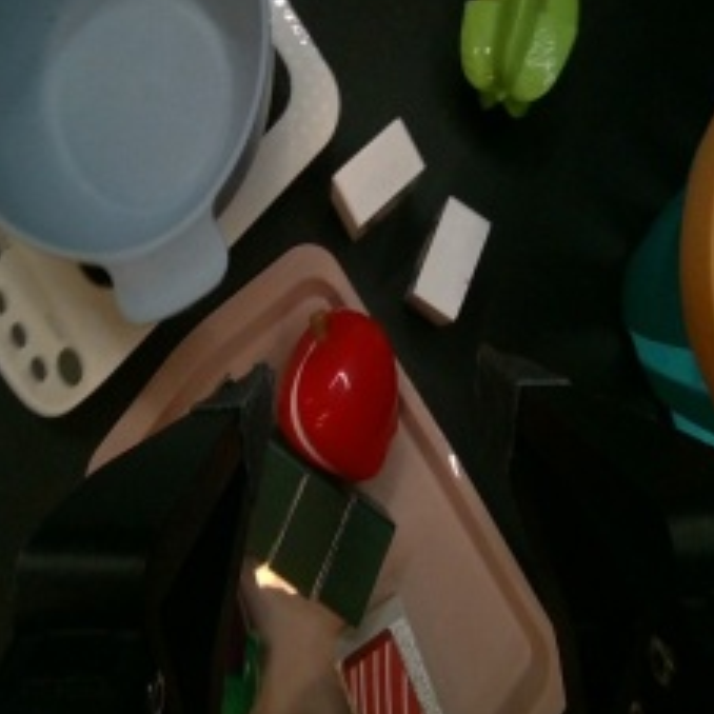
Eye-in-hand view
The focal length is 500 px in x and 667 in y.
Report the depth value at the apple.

Close to 19.9 centimetres.

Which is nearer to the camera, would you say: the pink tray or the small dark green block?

The closer one is the small dark green block.

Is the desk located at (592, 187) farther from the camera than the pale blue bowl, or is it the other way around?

The desk is deeper.

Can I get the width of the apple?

Approximately 4.8 centimetres.

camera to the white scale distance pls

The camera is 22.9 centimetres from the white scale.

